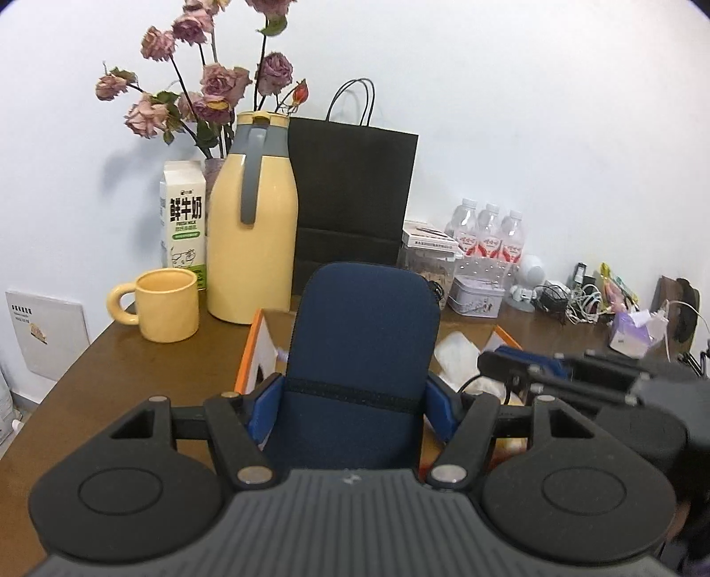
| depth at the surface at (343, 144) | 21.6 in |
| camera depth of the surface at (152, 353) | 15.0 in |
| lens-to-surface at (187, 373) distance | 14.2 in |
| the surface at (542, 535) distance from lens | 1.5 in |
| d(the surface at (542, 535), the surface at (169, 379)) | 15.7 in |
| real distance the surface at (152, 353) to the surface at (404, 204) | 19.0 in |
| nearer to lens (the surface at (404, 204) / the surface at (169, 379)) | the surface at (169, 379) |
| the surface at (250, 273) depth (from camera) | 18.3 in |
